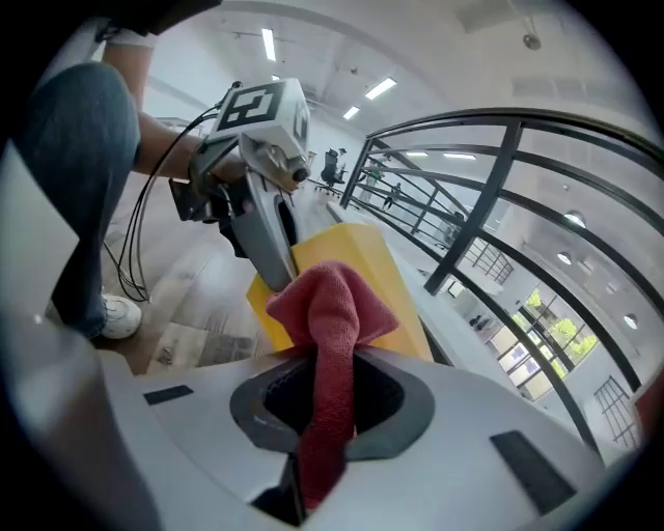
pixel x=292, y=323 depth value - 9.9 cm
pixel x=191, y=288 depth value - 32.2 cm
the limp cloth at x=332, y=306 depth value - 9.4 cm
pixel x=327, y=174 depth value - 359.7 cm
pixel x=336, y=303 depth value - 9.5 cm
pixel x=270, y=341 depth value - 31.9 cm
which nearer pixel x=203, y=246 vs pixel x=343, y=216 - pixel x=203, y=246
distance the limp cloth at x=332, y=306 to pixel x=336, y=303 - 0.3 cm
